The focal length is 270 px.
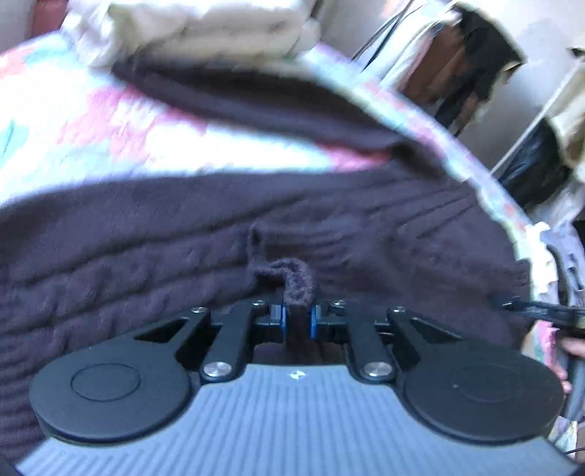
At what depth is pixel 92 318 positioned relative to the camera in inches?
4.11

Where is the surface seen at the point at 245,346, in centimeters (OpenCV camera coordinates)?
(-1.5, 3.4, 7.3)

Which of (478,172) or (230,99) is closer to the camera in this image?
(230,99)

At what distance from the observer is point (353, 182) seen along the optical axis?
27.1 cm

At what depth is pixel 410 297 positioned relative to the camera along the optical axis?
0.707 ft

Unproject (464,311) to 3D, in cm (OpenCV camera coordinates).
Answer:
(17.6, 8.8, 23.8)

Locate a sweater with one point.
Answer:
[293, 279]

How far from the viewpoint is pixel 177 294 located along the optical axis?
134 mm

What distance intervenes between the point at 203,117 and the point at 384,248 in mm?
216

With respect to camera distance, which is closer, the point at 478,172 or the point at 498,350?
the point at 498,350

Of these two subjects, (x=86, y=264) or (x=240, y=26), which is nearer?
(x=86, y=264)

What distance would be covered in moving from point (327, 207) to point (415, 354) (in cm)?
16.7

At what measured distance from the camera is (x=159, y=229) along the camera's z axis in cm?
15.1

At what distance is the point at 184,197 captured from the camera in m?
0.175

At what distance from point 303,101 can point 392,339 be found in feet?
1.090

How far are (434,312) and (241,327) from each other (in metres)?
0.201

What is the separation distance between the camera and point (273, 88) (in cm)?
32.0

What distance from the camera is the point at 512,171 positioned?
979 millimetres
